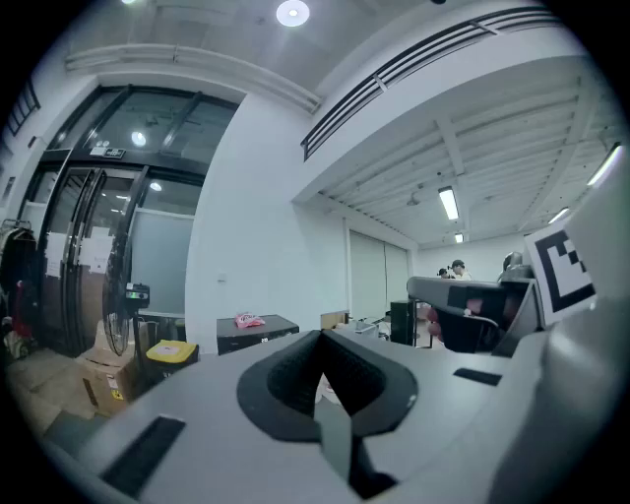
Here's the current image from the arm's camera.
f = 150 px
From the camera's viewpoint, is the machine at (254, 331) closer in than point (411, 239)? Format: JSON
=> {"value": true}
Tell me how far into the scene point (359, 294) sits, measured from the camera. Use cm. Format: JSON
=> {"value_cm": 288}
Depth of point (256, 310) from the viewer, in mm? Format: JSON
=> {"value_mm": 1574}
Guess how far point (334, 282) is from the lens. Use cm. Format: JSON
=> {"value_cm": 232}
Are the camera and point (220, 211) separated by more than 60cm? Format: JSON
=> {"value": true}
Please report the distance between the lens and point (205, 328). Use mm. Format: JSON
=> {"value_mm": 1224}
